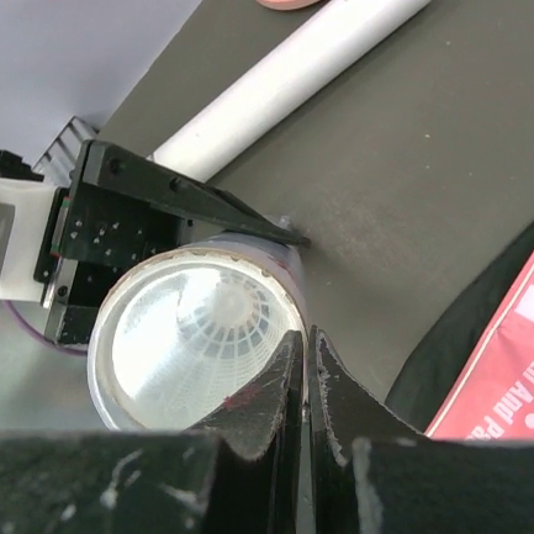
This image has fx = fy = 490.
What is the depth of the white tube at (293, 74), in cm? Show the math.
Real span ≈ 6.1 cm
Opposite edges: (274, 50), (310, 95)
Apparent span = √((310 - 274)² + (95 - 50)²) = 58 px
Depth = focal length · real span / apparent span = 490 · 6.1 / 58 = 51.5 cm
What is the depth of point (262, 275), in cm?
15.5
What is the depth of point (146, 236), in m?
0.273
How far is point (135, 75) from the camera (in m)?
0.753
